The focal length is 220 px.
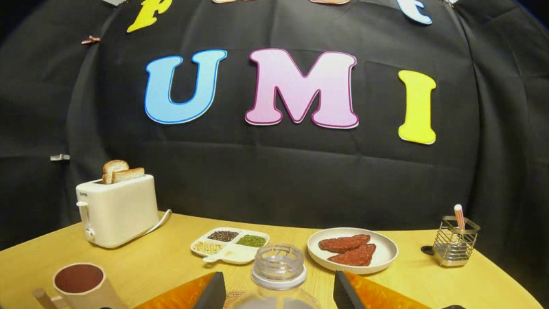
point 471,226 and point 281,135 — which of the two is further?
point 281,135

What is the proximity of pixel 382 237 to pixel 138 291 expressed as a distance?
0.507 metres

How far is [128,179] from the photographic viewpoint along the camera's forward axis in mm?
469

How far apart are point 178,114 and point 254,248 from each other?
21.46 inches

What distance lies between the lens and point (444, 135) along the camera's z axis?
617mm

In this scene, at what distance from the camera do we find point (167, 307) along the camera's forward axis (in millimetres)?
78

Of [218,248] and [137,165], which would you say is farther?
[137,165]

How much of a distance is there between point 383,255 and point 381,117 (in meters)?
0.464

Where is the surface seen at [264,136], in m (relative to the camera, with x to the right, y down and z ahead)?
(-0.029, -0.060, 0.661)

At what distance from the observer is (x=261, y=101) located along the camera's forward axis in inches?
26.14

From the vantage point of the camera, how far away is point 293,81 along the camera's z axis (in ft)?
2.152

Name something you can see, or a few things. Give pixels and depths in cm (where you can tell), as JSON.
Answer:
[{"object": "cup", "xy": [79, 286]}, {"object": "wire holder", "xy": [455, 242]}, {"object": "white toaster", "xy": [117, 207], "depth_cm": 40.7}, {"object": "wooden table", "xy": [457, 285], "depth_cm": 22.7}]

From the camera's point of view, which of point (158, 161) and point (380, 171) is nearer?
point (380, 171)

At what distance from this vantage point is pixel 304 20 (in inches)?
26.18

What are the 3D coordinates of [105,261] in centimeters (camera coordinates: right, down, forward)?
(-35.9, 23.3, 31.4)

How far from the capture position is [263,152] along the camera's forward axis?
661 mm

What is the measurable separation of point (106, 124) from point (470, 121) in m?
1.485

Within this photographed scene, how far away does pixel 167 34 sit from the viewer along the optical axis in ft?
2.372
